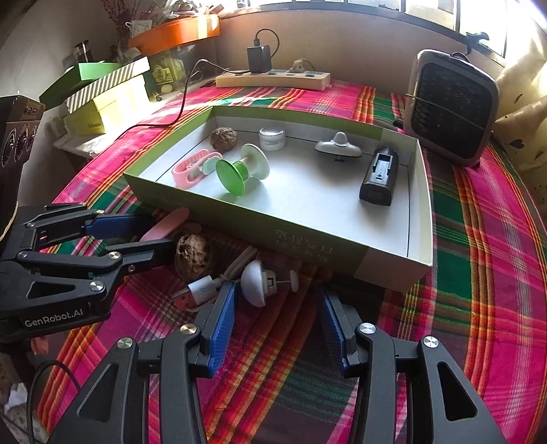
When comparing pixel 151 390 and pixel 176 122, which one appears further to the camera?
pixel 176 122

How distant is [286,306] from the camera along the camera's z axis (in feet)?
0.398

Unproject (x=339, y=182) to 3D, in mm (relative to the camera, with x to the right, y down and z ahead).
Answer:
(56, -34, 182)

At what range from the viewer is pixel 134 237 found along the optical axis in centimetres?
15.9

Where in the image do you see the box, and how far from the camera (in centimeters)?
(313, 245), 11.8 centimeters

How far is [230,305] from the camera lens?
3.88 inches

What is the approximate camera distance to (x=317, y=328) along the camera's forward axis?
111 mm

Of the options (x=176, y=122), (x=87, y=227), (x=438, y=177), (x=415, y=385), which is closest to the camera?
(x=415, y=385)

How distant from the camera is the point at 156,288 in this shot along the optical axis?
0.132 m

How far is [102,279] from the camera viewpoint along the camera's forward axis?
0.271 ft

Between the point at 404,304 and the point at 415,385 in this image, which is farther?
the point at 404,304

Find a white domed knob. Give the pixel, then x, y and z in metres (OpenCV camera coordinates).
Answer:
(254, 283), at (-0.010, 0.031, 0.110)

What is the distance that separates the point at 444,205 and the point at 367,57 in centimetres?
44.7

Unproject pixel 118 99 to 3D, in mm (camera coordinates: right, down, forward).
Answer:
(-354, -286, 356)

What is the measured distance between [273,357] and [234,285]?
45 millimetres

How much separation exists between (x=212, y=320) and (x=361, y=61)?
0.587m

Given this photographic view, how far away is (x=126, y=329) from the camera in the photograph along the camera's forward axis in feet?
0.368

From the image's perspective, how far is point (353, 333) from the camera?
0.072 meters

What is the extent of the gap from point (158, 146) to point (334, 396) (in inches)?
9.66
